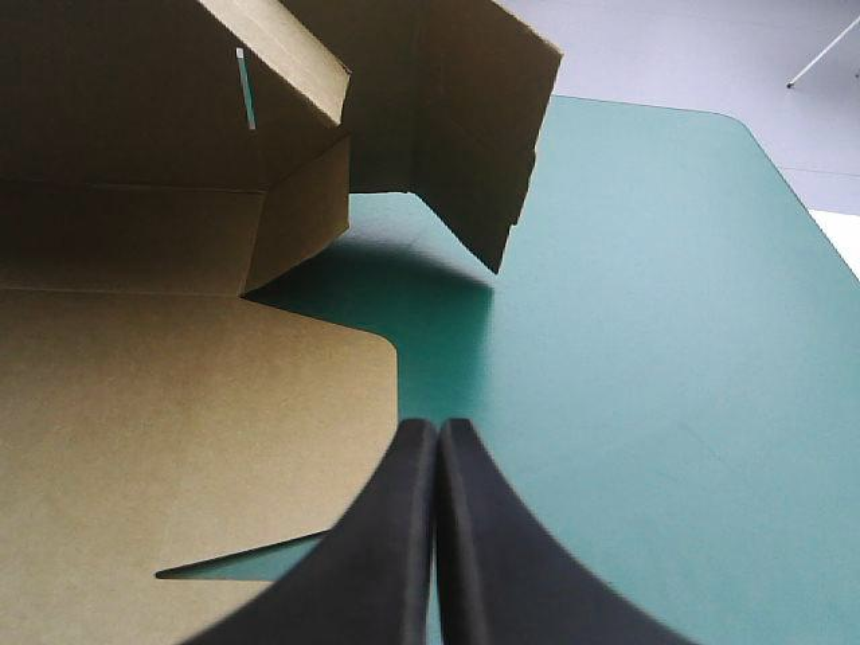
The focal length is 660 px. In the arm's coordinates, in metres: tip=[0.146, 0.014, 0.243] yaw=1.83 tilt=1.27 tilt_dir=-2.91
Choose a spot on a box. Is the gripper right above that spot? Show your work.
Box: at (473, 182)
Where the gripper would land: below the image
Gap right in the image: about 0.029 m
Gap up in the image: about 0.253 m
Image right, in the arm's axes = (cos(yaw), sin(yaw)) = (cos(1.83), sin(1.83)) = (-0.256, 0.967)
Image up, in the arm's axes = (-sin(yaw), cos(yaw)) = (-0.967, -0.256)
Move = gap right * image right + gap up * image up = 0.029 * (-0.256, 0.967) + 0.253 * (-0.967, -0.256) = (-0.252, -0.037) m
Target = tip + move = (0.146, 0.014) + (-0.252, -0.037) = (-0.106, -0.023) m
Length of the move = sqrt((-0.252)^2 + (-0.037)^2) = 0.255 m
Lined up (within 0.02 m)? 0.255 >= 0.02, so no
